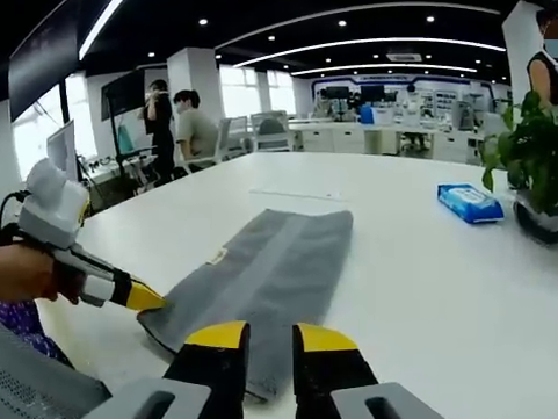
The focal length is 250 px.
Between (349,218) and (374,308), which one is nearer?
(374,308)

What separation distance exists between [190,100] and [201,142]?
43.8 centimetres

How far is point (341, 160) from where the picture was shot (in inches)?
39.97

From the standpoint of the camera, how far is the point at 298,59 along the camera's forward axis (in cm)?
527.2

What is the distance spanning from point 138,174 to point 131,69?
10.180 ft

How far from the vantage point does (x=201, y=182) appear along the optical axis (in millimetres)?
909

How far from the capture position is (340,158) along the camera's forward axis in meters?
1.075

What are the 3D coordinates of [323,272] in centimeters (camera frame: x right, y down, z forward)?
(5.8, 8.1, 30.9)

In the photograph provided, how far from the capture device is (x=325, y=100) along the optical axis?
547.6 centimetres

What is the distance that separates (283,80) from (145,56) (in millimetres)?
3326

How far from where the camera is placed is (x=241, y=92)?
209.82 inches

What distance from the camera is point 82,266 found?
17.4 centimetres

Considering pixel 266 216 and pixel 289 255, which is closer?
pixel 289 255

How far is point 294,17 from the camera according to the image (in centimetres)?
316.9

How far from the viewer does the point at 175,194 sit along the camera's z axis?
0.799 metres

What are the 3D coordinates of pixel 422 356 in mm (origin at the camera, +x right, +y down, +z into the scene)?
(142, 142, 178)

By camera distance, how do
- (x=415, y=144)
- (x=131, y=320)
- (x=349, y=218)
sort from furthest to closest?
(x=415, y=144) → (x=349, y=218) → (x=131, y=320)

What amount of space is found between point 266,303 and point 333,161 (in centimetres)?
84.4

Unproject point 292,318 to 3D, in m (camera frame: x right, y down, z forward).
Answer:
(0.016, 0.116, 0.243)

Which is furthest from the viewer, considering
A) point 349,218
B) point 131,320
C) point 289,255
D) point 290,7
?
point 290,7

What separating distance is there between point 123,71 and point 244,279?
4886 mm

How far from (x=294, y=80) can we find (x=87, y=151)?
4858 millimetres

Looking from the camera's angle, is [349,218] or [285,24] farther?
[285,24]
